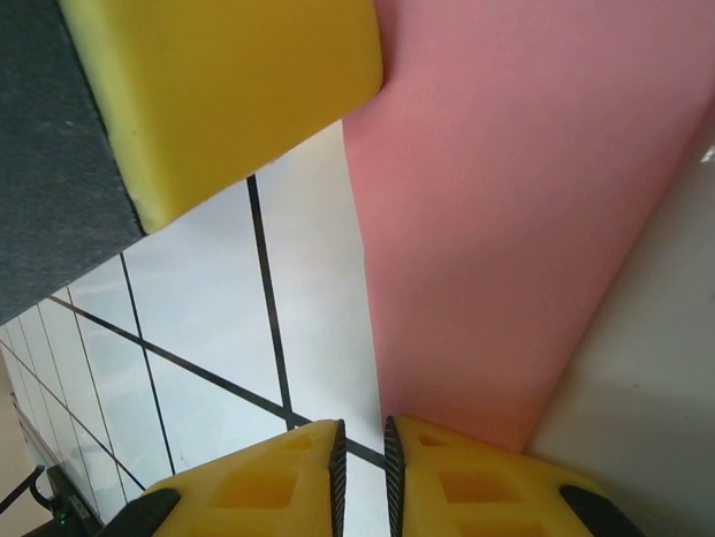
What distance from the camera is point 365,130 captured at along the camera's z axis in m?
0.08

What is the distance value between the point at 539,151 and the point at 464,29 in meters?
0.02

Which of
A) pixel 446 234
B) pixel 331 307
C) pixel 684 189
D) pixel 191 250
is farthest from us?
pixel 191 250

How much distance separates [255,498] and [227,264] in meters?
0.07

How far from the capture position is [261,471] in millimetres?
70

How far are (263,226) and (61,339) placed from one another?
267 millimetres

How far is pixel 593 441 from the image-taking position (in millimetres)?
66

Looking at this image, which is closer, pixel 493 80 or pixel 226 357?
pixel 493 80

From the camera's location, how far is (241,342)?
13.2 cm

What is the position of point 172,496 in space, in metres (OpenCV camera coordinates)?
(-0.026, 0.031, 0.062)

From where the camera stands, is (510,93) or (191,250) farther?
(191,250)

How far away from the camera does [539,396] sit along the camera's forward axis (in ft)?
0.23

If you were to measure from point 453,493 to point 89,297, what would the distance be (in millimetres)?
222

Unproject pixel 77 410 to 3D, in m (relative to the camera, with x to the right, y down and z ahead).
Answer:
(-0.203, 0.103, 0.326)

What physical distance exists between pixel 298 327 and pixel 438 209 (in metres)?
0.05

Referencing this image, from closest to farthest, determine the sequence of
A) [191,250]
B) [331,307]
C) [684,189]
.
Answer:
[684,189] < [331,307] < [191,250]

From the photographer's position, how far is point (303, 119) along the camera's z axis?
61mm

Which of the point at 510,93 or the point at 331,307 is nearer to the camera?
the point at 510,93

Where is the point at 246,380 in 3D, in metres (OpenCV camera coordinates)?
(-0.033, 0.033, 0.135)

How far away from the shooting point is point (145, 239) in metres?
0.16

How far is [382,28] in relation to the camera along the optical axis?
72 mm

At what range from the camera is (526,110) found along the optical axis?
0.201ft

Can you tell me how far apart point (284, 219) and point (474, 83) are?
0.05 metres
